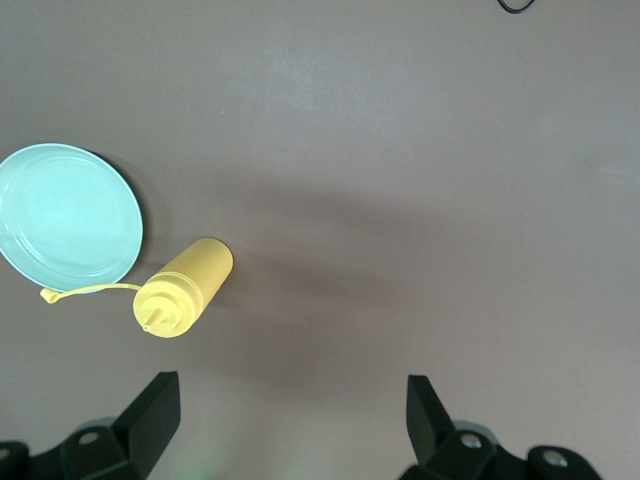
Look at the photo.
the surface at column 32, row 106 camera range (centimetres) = 48.2
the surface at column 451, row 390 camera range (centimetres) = 59.5
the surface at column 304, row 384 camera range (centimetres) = 59.1
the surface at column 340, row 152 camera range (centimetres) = 49.8
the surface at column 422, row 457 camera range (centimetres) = 12.0
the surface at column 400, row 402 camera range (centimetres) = 60.1
